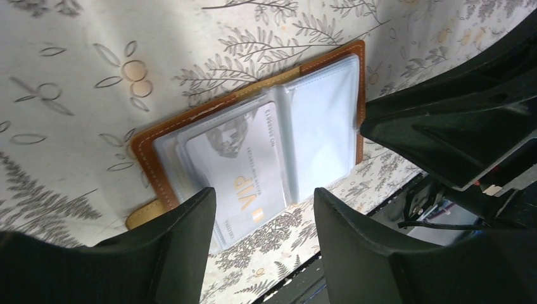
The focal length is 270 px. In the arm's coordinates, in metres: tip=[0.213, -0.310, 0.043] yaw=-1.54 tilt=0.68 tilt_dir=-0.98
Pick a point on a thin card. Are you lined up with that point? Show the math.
Thin card: pixel (232, 153)
Spot straight below the gripper: (246, 171)
Gap right in the picture ≈ -0.009 m
Gap up in the picture ≈ 0.014 m
Picture right, in the arm's axes = (cos(yaw), sin(yaw)) = (cos(-1.54), sin(-1.54)) = (0.031, -1.000)
Picture up, in the arm's axes = (-sin(yaw), cos(yaw)) = (1.000, 0.031)
Move = gap right × picture right + gap up × picture up = -0.009 × (0.031, -1.000) + 0.014 × (1.000, 0.031) = (0.014, 0.009) m
Goal = tip + move = (0.213, -0.310) + (0.014, 0.009) = (0.227, -0.301) m
Distance to move = √(0.014² + 0.009²) = 0.017 m
Lined up (within 0.02 m)? 0.017 < 0.02, so yes
